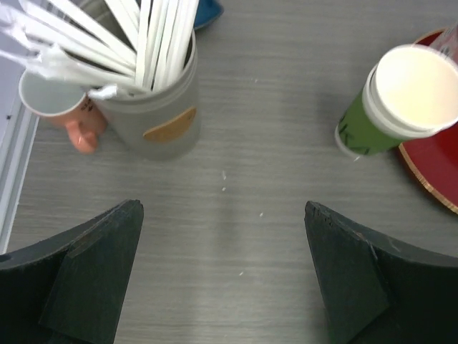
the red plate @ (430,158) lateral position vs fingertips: Right 27 centimeters.
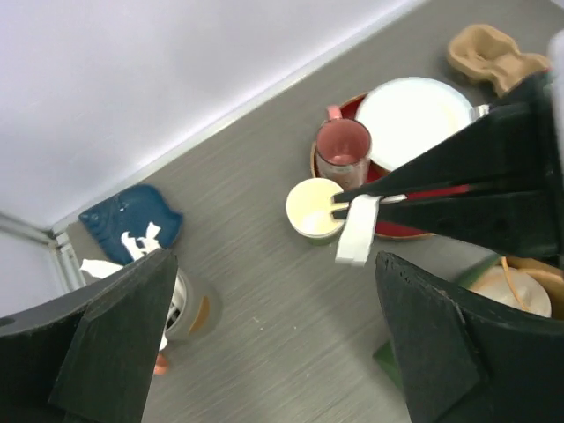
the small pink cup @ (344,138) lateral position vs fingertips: Right 10 centimeters.
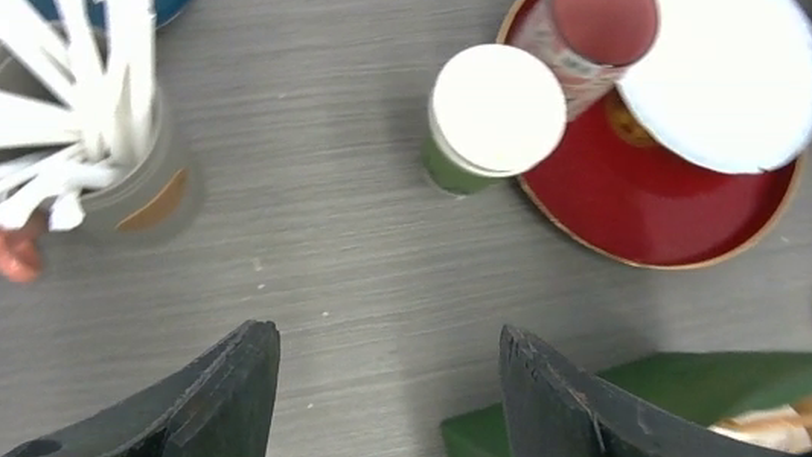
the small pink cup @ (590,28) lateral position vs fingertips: Right 14 centimeters.
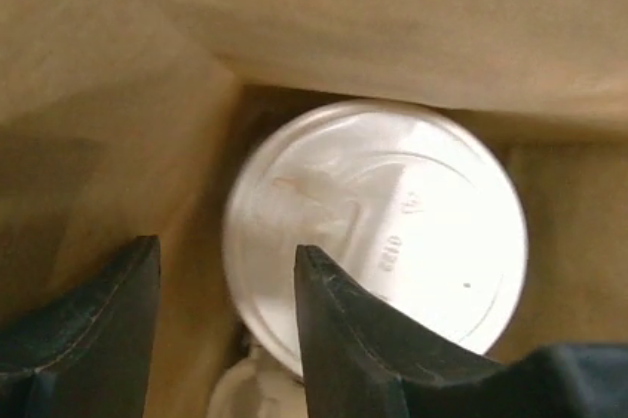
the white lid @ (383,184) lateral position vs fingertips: Right 4 centimeters.
